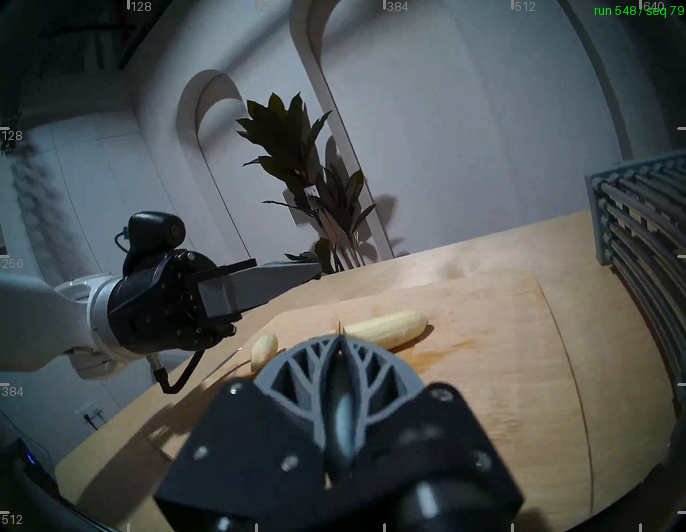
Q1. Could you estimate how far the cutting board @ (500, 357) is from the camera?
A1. 0.16m

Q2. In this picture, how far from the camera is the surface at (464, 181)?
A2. 1.39m

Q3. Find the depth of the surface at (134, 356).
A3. 0.21m

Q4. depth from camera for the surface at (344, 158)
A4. 1.48m

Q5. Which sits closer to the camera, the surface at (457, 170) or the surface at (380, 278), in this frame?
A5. The surface at (380, 278)

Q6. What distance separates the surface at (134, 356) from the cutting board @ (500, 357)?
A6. 0.30m

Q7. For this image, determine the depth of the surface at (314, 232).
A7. 1.73m

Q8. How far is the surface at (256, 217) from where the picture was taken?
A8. 2.16m

